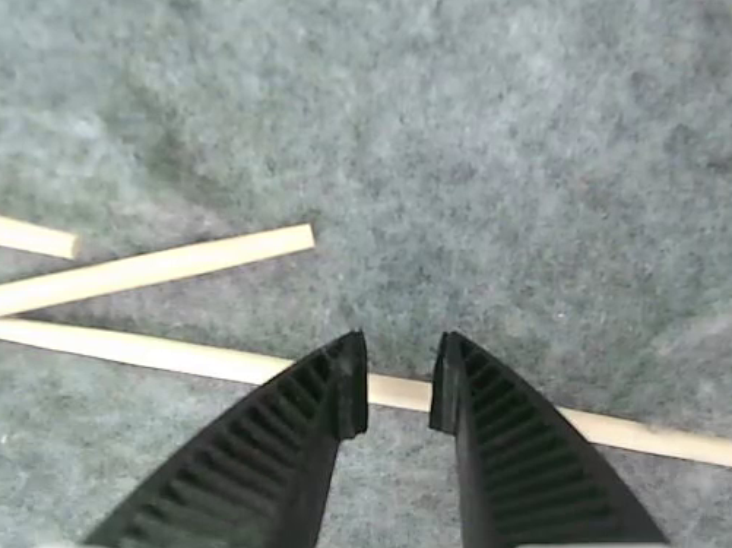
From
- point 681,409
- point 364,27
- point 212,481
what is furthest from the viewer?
point 681,409

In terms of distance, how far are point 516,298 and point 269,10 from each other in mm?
72

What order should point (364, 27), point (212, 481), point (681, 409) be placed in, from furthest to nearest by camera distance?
1. point (681, 409)
2. point (364, 27)
3. point (212, 481)

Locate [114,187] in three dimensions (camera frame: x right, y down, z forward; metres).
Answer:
(-0.047, -0.016, 0.127)

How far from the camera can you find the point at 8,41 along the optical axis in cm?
11.9

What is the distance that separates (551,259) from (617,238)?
0.014m

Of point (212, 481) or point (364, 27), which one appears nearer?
point (212, 481)

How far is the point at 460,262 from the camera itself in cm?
13.1

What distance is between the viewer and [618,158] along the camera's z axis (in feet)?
0.407

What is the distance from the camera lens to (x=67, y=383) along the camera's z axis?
0.139 metres

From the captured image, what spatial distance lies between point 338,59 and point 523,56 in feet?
0.112

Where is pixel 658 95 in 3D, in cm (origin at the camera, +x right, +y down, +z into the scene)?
(5.5, -3.4, 12.0)

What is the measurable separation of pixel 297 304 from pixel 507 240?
0.044m

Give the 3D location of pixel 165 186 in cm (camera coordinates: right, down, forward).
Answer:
(-3.7, -1.7, 12.7)

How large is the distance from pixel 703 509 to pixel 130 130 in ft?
0.472

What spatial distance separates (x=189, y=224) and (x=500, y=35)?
6.8 cm

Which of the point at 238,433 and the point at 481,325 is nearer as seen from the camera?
the point at 238,433

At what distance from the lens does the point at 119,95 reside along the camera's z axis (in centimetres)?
12.2

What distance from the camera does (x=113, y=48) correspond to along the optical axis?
0.392 feet

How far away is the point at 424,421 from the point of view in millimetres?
140

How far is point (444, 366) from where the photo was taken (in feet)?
0.390

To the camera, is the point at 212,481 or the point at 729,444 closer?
the point at 212,481

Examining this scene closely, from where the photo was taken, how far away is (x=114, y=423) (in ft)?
0.465
